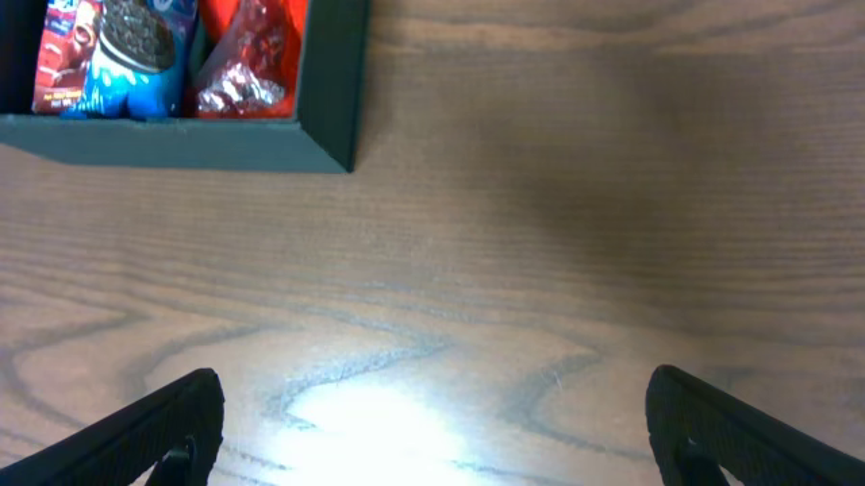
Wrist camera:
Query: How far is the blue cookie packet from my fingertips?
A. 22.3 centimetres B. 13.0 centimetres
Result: A.
